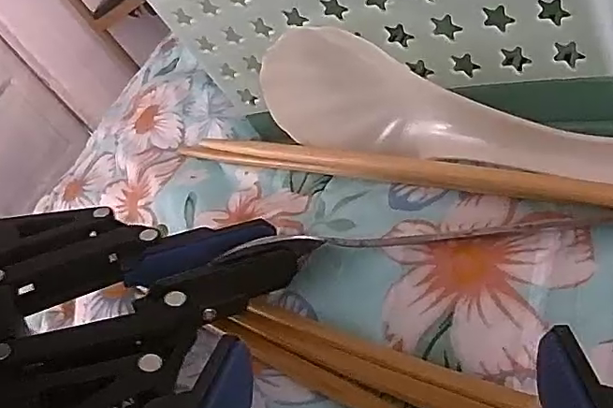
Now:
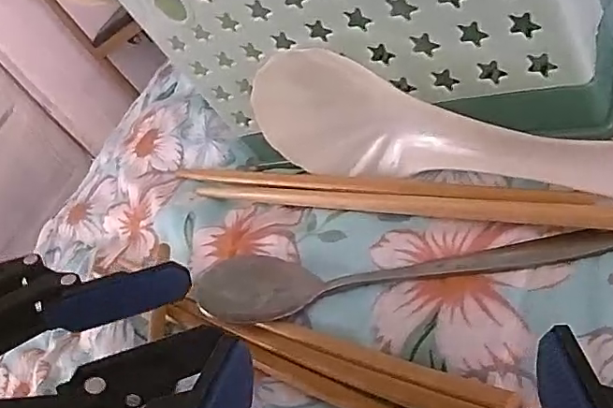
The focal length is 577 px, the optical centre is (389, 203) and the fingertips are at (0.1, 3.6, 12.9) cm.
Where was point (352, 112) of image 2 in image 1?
[365, 95]
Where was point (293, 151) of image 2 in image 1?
[301, 133]
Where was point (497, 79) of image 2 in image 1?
[520, 66]
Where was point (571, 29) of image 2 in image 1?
[602, 18]
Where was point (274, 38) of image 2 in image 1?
[286, 15]
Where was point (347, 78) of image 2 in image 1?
[361, 59]
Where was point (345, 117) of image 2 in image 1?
[357, 100]
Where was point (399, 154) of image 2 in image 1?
[412, 141]
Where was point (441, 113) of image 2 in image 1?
[459, 100]
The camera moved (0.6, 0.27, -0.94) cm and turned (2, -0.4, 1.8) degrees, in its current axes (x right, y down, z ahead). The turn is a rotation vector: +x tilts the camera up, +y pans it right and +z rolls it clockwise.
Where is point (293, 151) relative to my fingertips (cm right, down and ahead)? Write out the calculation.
Match in image 1: (301, 133)
Lens distortion: small
Without the rotation = (301, 133) rotated by (-2, 0.4, -1.8) degrees = (304, 156)
Parallax in x = 304 - 293 = 11 px
Pixels from centre = 304 - 389 = -85 px
Depth = (focal length × move right - pixels from centre × move ahead) / parallax = (577 × 0.6 - (-85) × (-0.94)) / 11 = (346.2 - 79.9) / 11 = 266.3 / 11 = 24.2 cm
Right of the camera = (x - centre x) × depth / focal length = (293 - 389) × 24.2 / 577 = -4.0 cm
Down from the camera = (y - centre y) × depth / focal length = (151 - 203) × 24.2 / 577 = -2.2 cm
Offset = (right, down, depth) - fingertips = (-4.0, -2.2, 24.2) - (0.1, 3.6, 12.9) = (-4.1, -5.8, 11.3) cm
Between the fingers? no
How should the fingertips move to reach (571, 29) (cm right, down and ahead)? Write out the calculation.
Match in image 1: (602, 18)
Lens distortion: too large to triangulate
Estimated depth ≈ 16.6 cm
Right of the camera ≈ 5.6 cm
Down from the camera ≈ -5.4 cm
Offset = (right, down, depth) - fingertips = (5.6, -5.4, 16.6) - (0.1, 3.6, 12.9) = (5.5, -9.0, 3.7) cm
Between the fingers? no
